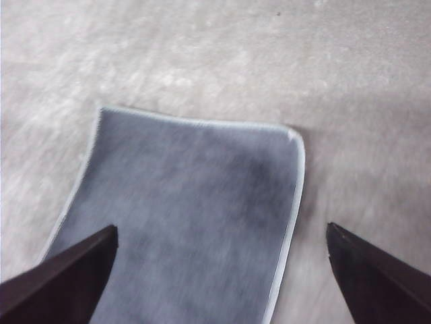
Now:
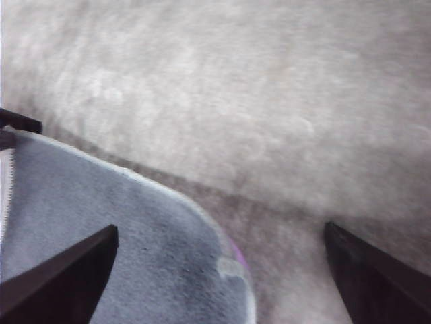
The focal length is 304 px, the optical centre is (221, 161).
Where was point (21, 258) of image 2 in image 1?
[98, 200]
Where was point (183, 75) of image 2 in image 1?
[240, 66]
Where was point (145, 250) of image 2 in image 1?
[217, 167]
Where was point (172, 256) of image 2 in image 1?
[238, 166]
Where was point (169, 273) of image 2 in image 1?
[237, 176]
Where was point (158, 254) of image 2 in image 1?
[227, 167]
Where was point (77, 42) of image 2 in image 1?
[149, 54]
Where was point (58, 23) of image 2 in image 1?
[129, 42]
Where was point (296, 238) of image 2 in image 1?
[321, 138]
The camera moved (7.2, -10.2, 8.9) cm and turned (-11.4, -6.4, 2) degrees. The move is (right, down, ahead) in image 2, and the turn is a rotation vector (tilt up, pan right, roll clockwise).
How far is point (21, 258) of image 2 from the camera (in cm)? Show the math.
In image 1: (98, 200)
Lens distortion: small
Corrected for the turn = (98, 200) rotated by (11.4, 6.4, -2) degrees = (137, 142)
Disparity in x = 137 - 21 = 116 px
Pixels from centre = 137 - 221 = -84 px
Depth = (focal length * move right - pixels from centre * move ahead) / disparity = (304 * 7.2 - (-84) * 8.9) / 116 = (2188.8 - (-747.6)) / 116 = 2936.4 / 116 = 25.3 cm
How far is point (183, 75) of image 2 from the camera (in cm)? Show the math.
In image 1: (240, 66)
Lens distortion: small
Corrected for the turn = (240, 66) rotated by (11.4, 6.4, -2) degrees = (273, -9)
Disparity in x = 273 - 183 = 90 px
Pixels from centre = 273 - 221 = 52 px
Depth = (focal length * move right - pixels from centre * move ahead) / disparity = (304 * 7.2 - 52 * 8.9) / 90 = (2188.8 - 462.8) / 90 = 1726 / 90 = 19.2 cm
